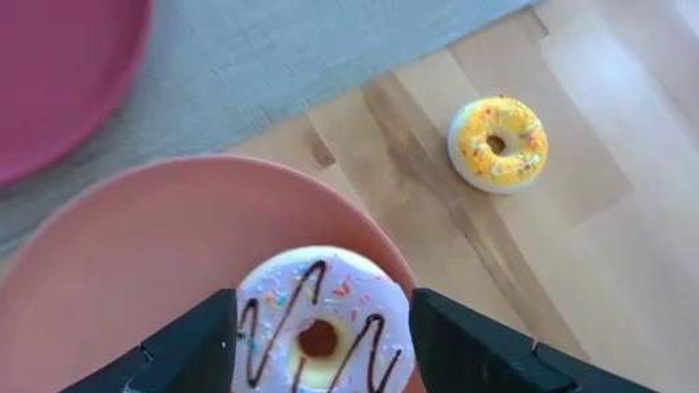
the light pink plate at pixel <120, 308> side-to-side offset from the fingertips = left by 0.090 m
the light pink plate at pixel <120, 308> forward separation from the gripper tips along the approach axis = 0.080 m
